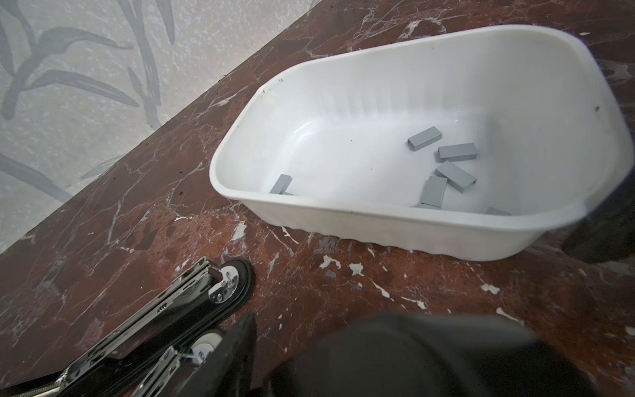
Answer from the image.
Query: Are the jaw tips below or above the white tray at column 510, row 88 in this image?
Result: below
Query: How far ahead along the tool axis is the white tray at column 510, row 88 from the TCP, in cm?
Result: 12.6 centimeters
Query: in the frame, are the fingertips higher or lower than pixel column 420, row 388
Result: higher
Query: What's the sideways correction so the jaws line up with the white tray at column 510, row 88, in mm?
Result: right by 152 millimeters
